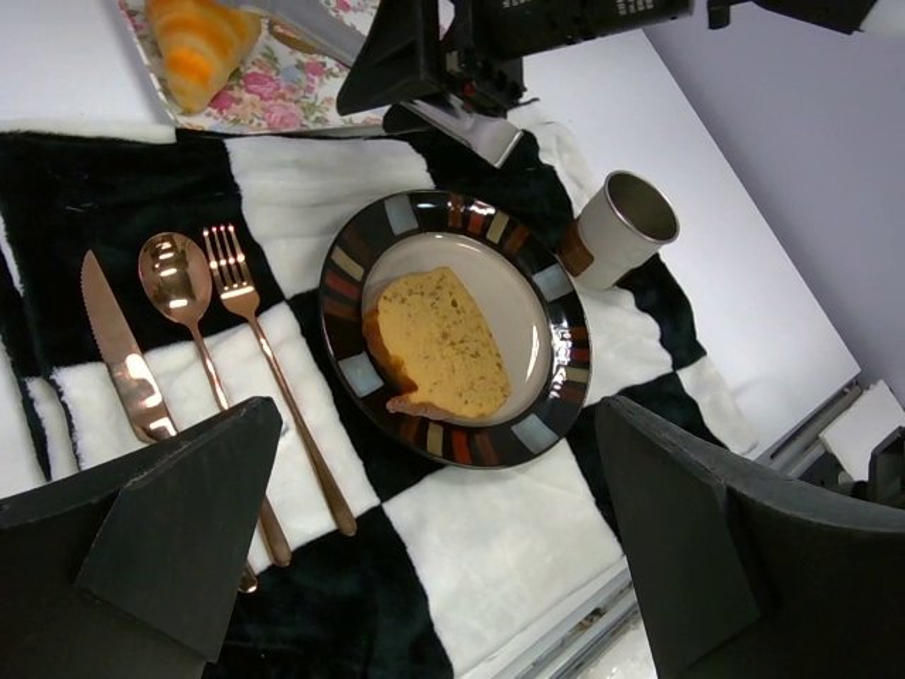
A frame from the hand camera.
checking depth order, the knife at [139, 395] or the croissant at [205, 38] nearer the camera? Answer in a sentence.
Between the knife at [139, 395] and the croissant at [205, 38], the one that comes first in depth is the knife.
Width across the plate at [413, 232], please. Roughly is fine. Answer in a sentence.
Width-wise, the plate at [413, 232] comes in at 22 centimeters.
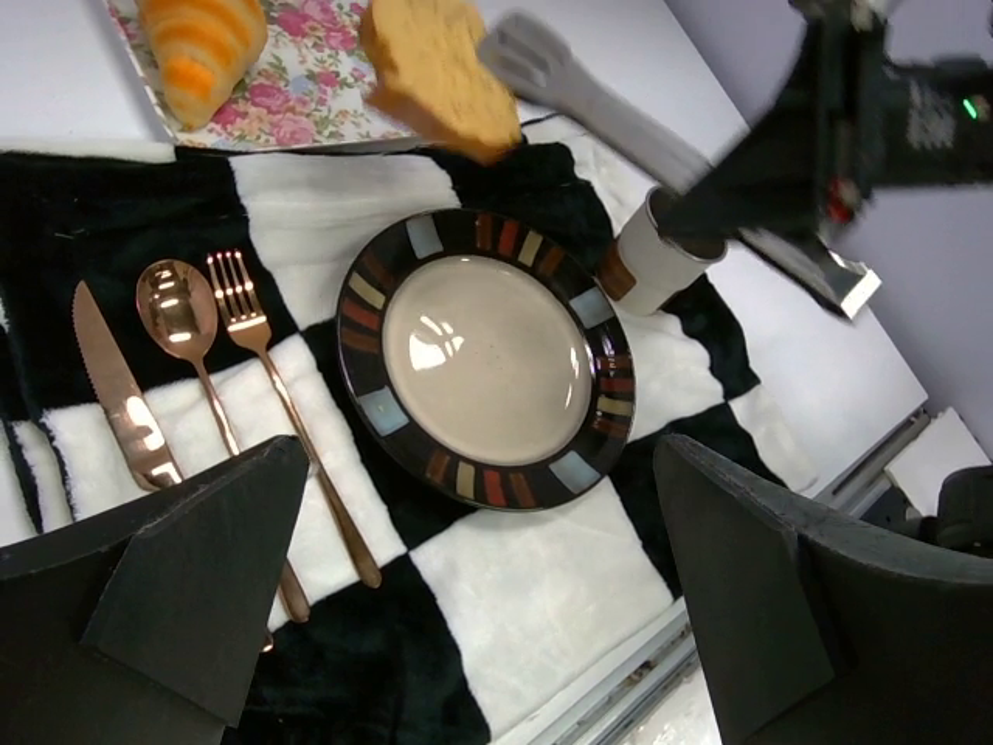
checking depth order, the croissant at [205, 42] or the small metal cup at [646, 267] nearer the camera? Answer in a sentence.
Between the croissant at [205, 42] and the small metal cup at [646, 267], the one that comes first in depth is the croissant.
